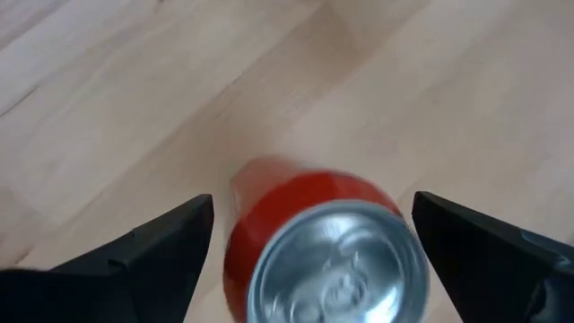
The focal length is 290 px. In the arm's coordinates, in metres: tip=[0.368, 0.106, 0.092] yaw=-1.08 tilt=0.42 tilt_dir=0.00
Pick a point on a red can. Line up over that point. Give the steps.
Red can: pixel (272, 200)
Spot straight below the gripper: (313, 211)
Offset right in the image ≈ -0.018 m
Offset up in the image ≈ 0.006 m
Image right, in the arm's axes = (cos(yaw), sin(yaw)) = (cos(-1.08), sin(-1.08)) = (0.471, -0.882)
Image up, in the arm's axes = (-sin(yaw), cos(yaw)) = (0.882, 0.471)
Move = offset right × image right + offset up × image up = -0.018 × (0.471, -0.882) + 0.006 × (0.882, 0.471) = (-0.003, 0.019) m
Target = tip + move = (0.368, 0.106) + (-0.003, 0.019) = (0.365, 0.125) m
Distance to move = √((-0.003)² + 0.019²) = 0.019 m
Lined up to begin with (within 0.02 m)? 0.019 < 0.02, so yes
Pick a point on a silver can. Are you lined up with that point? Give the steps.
Silver can: pixel (342, 272)
Spot straight below the gripper: (313, 211)
Offset right in the image ≈ -0.002 m
Offset up in the image ≈ -0.012 m
Image right, in the arm's axes = (cos(yaw), sin(yaw)) = (cos(-1.08), sin(-1.08)) = (0.471, -0.882)
Image up, in the arm's axes = (-sin(yaw), cos(yaw)) = (0.882, 0.471)
Move = offset right × image right + offset up × image up = -0.002 × (0.471, -0.882) + (-0.012) × (0.882, 0.471) = (-0.012, -0.004) m
Target = tip + move = (0.368, 0.106) + (-0.012, -0.004) = (0.356, 0.102) m
Distance to move = √((-0.012)² + (-0.004)²) = 0.013 m
Lined up (within 0.02 m)? 0.013 < 0.02, so yes
